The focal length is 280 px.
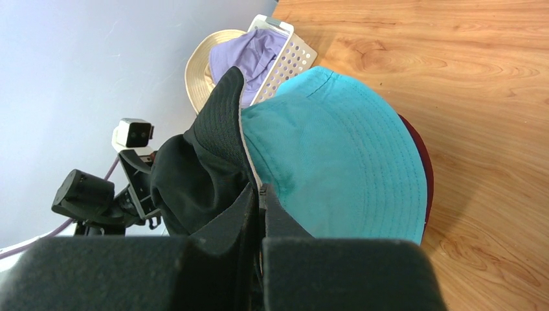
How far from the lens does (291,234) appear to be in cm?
8.1

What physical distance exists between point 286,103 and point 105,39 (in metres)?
0.68

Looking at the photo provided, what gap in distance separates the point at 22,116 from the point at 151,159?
50.5cm

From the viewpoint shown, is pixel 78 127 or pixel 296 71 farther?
pixel 78 127

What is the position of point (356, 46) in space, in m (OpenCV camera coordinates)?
(0.151, -0.191, 0.496)

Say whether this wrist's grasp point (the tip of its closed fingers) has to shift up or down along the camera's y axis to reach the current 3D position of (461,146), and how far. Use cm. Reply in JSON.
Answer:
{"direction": "up", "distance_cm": 2.8}

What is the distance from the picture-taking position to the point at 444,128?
0.34 meters

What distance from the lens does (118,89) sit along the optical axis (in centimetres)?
73.5

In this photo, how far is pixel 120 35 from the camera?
690mm

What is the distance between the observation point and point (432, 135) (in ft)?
1.14

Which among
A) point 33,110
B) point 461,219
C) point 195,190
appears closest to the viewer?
point 195,190

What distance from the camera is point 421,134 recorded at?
357 millimetres

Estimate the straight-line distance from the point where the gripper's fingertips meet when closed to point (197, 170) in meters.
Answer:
0.07

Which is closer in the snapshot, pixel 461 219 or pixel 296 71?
pixel 461 219

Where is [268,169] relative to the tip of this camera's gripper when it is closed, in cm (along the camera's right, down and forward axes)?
(0.4, -1.0, 2.8)

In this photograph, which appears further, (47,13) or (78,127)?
(78,127)

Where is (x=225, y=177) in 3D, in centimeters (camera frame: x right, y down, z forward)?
(-3.0, 1.5, 18.2)

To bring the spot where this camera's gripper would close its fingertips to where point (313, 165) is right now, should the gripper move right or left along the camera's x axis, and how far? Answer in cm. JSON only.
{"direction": "right", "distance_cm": 3.4}

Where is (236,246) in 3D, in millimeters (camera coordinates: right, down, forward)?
(-8, 22, 66)

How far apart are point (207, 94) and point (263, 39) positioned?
0.643 ft

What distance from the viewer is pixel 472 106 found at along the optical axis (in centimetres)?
32.0

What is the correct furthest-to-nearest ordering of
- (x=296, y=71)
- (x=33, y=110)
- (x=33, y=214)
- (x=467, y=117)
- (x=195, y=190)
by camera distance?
(x=33, y=214)
(x=33, y=110)
(x=296, y=71)
(x=467, y=117)
(x=195, y=190)

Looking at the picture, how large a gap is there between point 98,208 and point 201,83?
1.357ft

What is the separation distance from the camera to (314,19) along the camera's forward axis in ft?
2.05

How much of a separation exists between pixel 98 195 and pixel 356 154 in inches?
15.12

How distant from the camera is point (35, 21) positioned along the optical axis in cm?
61.2

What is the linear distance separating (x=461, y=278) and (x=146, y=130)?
45.8 cm
